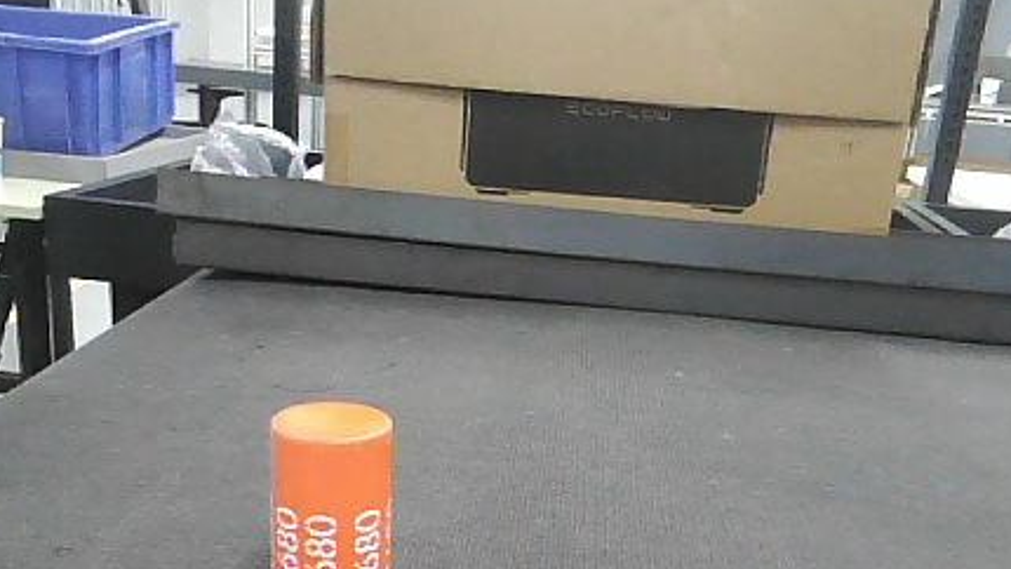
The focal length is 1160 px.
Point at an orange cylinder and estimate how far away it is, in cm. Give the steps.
Pixel: (335, 520)
Opposite edges: (273, 518), (391, 518)
Size in the image = 391 − 273 = 118 px
Physical size ≈ 4.4 cm
Depth = focal length × physical size ÷ size in the image = 1160 × 4.4 ÷ 118 = 43.3 cm
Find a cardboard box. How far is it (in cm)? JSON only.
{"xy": [633, 78], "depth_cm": 89.3}
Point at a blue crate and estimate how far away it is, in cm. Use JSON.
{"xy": [22, 74], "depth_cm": 145.7}
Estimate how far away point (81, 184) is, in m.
1.469
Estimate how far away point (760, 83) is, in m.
0.893
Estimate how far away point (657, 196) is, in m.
0.929
